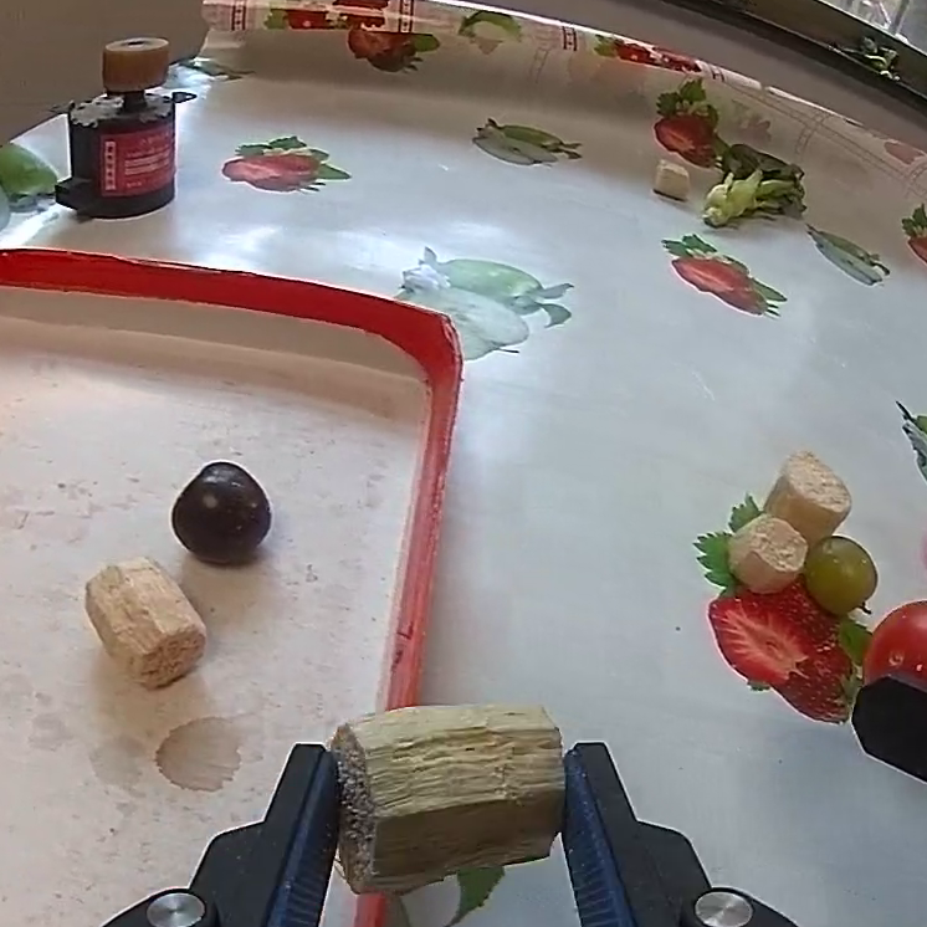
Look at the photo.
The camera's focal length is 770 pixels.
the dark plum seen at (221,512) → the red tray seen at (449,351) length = 4.0 inches
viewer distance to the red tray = 10.0 inches
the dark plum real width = 1.0 inches
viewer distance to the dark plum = 7.8 inches
